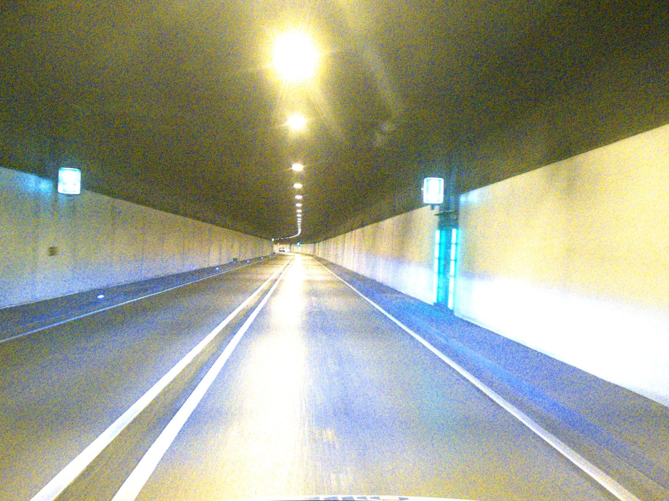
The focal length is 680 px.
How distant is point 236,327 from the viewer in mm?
13085

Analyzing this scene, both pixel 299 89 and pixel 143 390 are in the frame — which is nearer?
pixel 143 390

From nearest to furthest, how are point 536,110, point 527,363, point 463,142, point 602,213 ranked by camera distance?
point 602,213
point 527,363
point 536,110
point 463,142

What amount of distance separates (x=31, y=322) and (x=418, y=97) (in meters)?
9.24

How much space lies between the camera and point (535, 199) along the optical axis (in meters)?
10.5

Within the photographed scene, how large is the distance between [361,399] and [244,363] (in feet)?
8.45

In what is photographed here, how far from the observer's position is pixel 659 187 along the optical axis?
6881 mm

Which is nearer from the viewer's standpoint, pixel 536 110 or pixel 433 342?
pixel 536 110

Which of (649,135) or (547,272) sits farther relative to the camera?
(547,272)

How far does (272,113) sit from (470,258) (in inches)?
258

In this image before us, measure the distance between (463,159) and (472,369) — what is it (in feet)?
23.3

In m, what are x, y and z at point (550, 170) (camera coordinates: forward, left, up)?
(9.97, -3.16, 1.12)

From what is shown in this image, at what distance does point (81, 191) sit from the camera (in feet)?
53.5

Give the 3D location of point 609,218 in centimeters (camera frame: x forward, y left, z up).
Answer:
(793, -321, 36)

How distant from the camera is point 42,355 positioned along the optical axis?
9144 mm

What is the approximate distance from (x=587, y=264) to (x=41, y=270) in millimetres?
12181

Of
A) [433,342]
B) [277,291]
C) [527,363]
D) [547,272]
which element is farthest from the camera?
[277,291]

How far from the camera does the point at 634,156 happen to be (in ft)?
24.4

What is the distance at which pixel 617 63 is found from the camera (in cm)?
791

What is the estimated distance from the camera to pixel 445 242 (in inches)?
667

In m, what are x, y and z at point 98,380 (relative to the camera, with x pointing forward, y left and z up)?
(7.61, 2.68, -1.40)

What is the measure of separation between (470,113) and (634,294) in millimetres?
8352

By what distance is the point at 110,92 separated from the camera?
15.8 m
